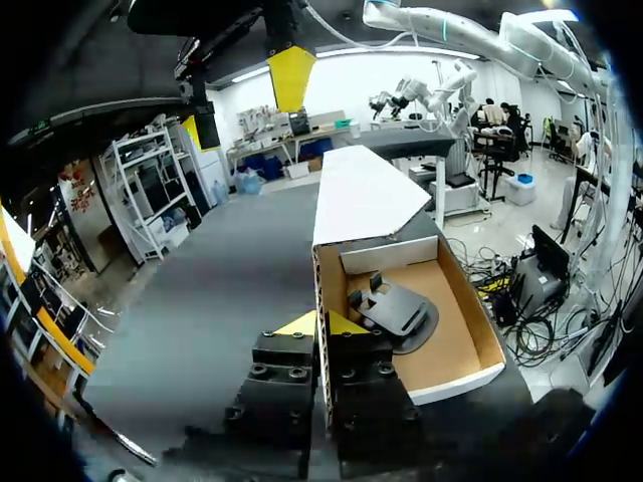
Measured from the camera, point <386, 83> is 3.7 m away.
Point <368, 367> and point <220, 156> differ in depth, and the closer of them is point <368, 367>.
Looking through the camera, point <220, 121> is about 4.0 m away.
